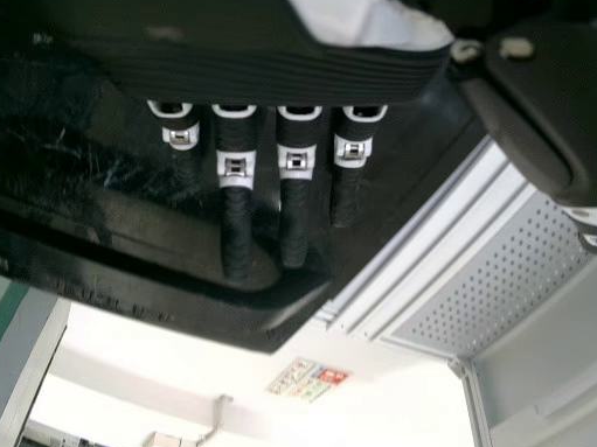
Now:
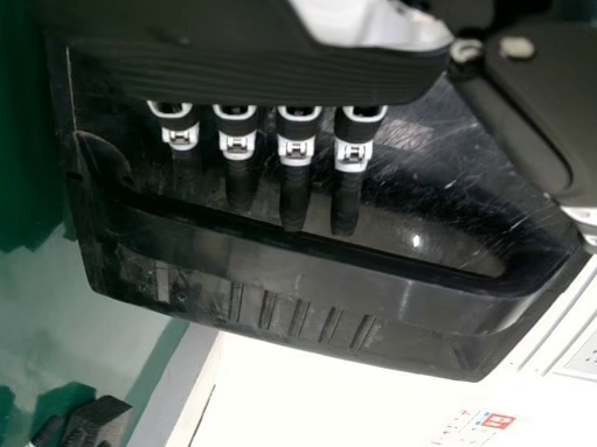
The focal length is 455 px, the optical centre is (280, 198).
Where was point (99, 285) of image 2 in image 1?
out of view
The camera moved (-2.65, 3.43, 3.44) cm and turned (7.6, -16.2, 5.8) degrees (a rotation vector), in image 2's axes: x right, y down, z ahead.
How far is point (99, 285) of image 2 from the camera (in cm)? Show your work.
Same point in image 1: out of view, so can't triangulate
Depth by eye ≈ 23.2 cm
